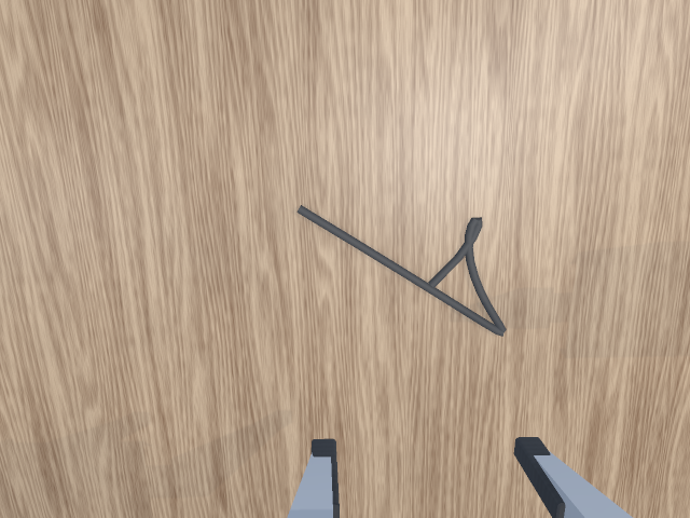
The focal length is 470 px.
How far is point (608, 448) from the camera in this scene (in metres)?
0.30

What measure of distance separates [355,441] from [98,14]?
26.5 cm

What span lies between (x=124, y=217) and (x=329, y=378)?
5.63 inches

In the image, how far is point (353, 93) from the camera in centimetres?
23.4

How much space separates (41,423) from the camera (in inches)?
10.61

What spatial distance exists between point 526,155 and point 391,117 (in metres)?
0.07

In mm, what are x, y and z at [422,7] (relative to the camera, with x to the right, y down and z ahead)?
(36, -119, 227)

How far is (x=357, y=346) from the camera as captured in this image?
27.0 cm

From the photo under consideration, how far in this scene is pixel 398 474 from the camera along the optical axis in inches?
11.54

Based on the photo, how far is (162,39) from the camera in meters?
0.22

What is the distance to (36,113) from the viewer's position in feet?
0.74

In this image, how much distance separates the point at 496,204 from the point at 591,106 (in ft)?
0.21

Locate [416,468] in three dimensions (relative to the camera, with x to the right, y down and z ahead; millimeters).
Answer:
(43, 128, 293)

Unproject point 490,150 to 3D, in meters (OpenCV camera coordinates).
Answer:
(0.073, -0.055, 0.246)

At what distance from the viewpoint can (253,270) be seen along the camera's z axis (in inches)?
10.00

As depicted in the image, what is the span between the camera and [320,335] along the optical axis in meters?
0.27
